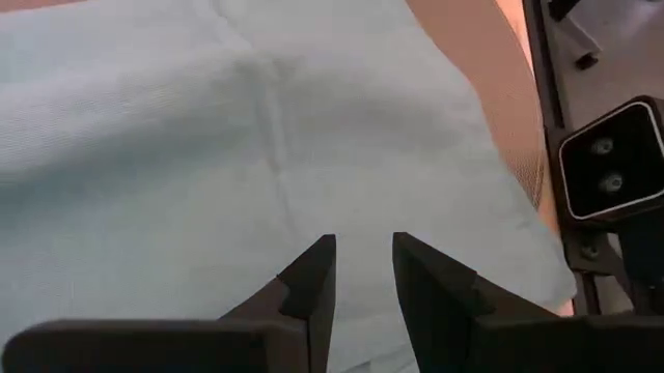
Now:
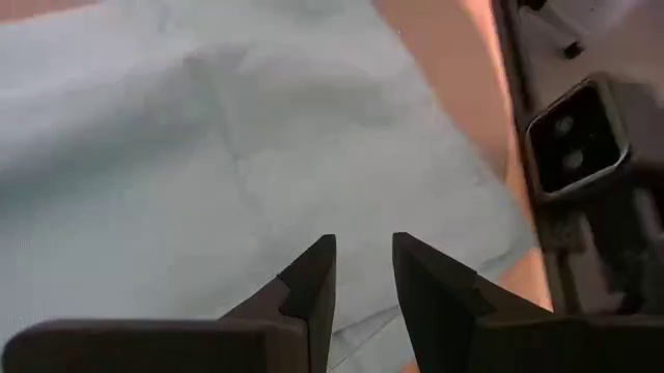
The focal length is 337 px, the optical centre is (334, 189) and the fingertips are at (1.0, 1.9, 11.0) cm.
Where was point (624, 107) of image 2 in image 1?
out of view
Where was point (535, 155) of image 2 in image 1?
[567, 175]
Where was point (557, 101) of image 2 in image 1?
[595, 119]
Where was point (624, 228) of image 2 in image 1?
[660, 254]
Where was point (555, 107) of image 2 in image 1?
[592, 126]
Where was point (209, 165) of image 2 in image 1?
[248, 173]
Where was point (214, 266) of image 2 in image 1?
[238, 274]
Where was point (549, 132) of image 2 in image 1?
[583, 149]
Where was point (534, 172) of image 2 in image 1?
[565, 192]
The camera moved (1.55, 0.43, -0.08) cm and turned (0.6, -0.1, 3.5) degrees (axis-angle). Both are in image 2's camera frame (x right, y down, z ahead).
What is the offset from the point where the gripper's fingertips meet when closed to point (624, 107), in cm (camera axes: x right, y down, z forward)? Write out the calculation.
Same point in image 1: out of view, so can't triangulate
Depth: about 13.4 cm
Right of the camera: about 11.7 cm
Down from the camera: about -3.3 cm
Offset = (right, down, depth) - fingertips = (11.7, -3.3, 13.4) - (1.0, 1.9, 11.0) = (10.7, -5.2, 2.4) cm
Between the fingers? no
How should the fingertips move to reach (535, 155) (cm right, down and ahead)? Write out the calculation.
Same point in image 1: (567, 175)
Lens distortion: small
With the camera's turn undone = (567, 175) rotated by (-0.6, 0.1, -3.5) degrees = (567, 164)
Shift in x = 567 - 535 = 32 px
Pixels from centre = 567 - 334 = 233 px
Depth = (focal length * move right - pixels from centre * move ahead) / shift = (337 * 1.55 - 233 * (-0.08)) / 32 = (522.35 - (-18.64)) / 32 = 540.99 / 32 = 16.9 cm
Right of the camera = (x - centre x) * depth / focal length = (535 - 334) * 16.9 / 337 = 10.1 cm
Down from the camera = (y - centre y) * depth / focal length = (155 - 189) * 16.9 / 337 = -1.7 cm
Offset = (right, down, depth) - fingertips = (10.1, -1.7, 16.9) - (1.0, 1.9, 11.0) = (9.1, -3.6, 5.9) cm
Between the fingers? no
